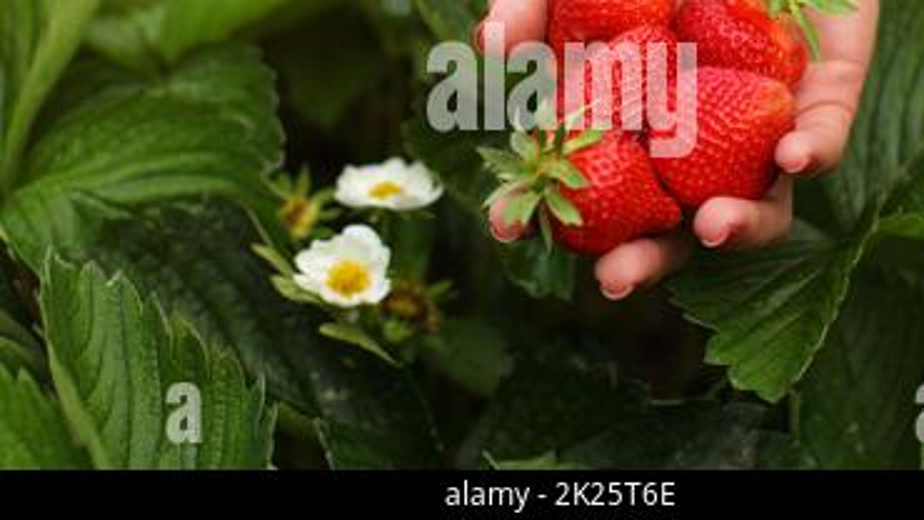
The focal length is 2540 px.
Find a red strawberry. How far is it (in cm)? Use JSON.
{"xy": [583, 188], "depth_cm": 62.8}
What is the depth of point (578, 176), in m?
0.623
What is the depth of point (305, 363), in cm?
71.4
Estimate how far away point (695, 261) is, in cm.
69.1
